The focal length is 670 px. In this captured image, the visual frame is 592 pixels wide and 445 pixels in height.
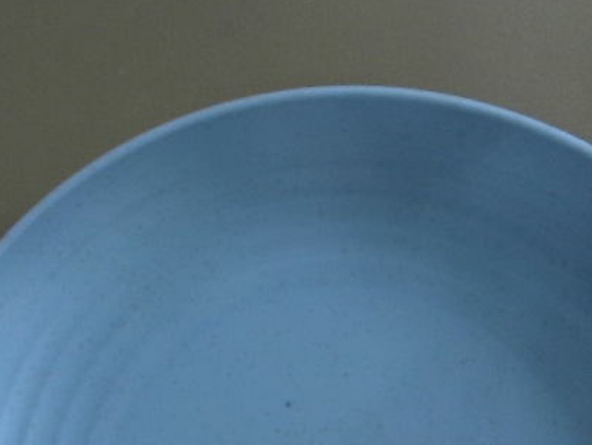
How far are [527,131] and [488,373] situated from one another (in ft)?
0.20

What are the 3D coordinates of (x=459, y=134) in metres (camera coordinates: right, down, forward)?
(0.037, -0.020, 0.151)

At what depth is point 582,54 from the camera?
17.6cm

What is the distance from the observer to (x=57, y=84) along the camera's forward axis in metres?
0.19

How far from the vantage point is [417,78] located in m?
0.18

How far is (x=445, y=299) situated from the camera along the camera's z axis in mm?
170

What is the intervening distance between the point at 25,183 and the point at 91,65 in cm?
3.9

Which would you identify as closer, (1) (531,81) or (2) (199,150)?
(2) (199,150)

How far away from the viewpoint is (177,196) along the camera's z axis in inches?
6.36

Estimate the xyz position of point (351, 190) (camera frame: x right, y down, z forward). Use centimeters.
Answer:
(1.4, -0.8, 16.6)

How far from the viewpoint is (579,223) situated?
0.15 metres

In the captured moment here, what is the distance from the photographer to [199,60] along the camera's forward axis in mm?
188

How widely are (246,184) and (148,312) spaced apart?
4.2cm

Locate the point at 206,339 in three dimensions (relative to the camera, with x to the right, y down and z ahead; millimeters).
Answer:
(-24, 31, 175)

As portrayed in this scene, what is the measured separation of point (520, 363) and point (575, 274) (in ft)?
0.09

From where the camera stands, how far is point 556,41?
0.581 ft

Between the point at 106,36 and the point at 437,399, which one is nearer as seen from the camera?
the point at 437,399

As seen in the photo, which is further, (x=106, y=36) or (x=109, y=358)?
(x=106, y=36)

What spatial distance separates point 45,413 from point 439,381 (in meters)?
0.10

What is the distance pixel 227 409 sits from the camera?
0.17 metres

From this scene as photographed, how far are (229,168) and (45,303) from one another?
5.5 centimetres
